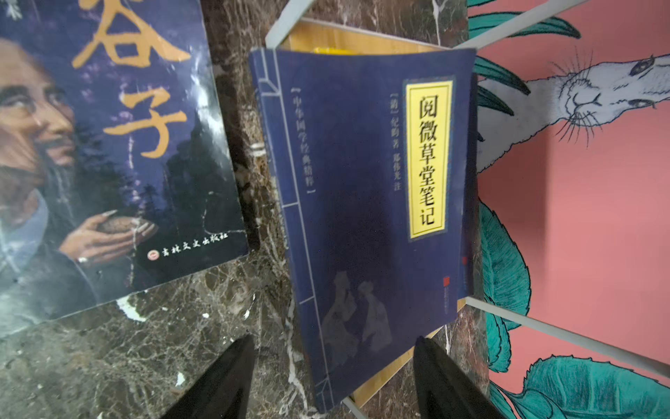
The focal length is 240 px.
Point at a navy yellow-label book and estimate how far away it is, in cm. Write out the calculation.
Pixel: (362, 217)
Edge pixels: (362, 55), (366, 381)
Size in the image = sqrt((366 - 362)^2 + (381 - 55)^2) = 326 px
Real size ≈ 18.9 cm
Depth = focal length * real size / size in the image = 240 * 18.9 / 326 = 13.9 cm
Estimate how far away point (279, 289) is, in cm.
19.7
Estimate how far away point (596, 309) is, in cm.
33.5
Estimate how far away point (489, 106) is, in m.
0.365
